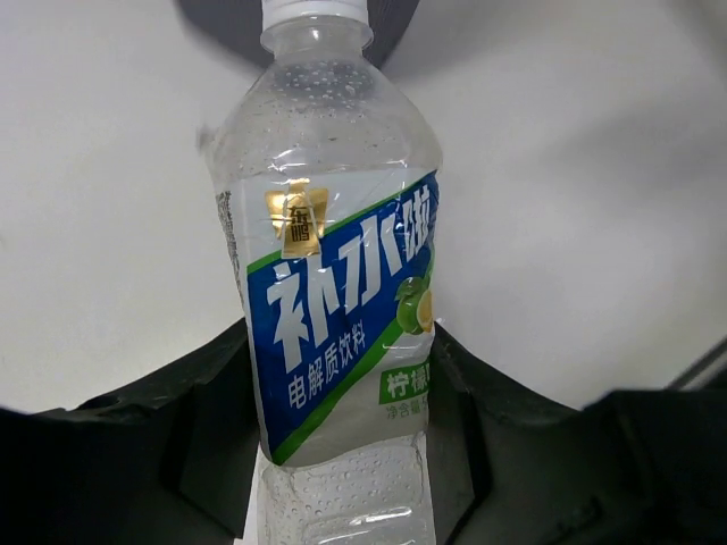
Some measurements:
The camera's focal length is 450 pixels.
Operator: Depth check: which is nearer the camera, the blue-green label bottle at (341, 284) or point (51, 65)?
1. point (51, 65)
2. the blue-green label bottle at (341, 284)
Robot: 2. the blue-green label bottle at (341, 284)
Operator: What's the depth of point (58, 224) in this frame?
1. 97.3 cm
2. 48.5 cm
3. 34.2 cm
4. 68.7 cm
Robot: 3. 34.2 cm
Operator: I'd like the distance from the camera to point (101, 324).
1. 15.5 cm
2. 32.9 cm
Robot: 2. 32.9 cm
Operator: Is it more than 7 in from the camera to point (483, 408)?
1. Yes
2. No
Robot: 2. No
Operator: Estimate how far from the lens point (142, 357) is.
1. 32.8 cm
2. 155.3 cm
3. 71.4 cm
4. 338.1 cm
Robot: 1. 32.8 cm
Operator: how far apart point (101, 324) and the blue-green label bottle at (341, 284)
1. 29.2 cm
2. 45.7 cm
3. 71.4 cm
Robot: 1. 29.2 cm
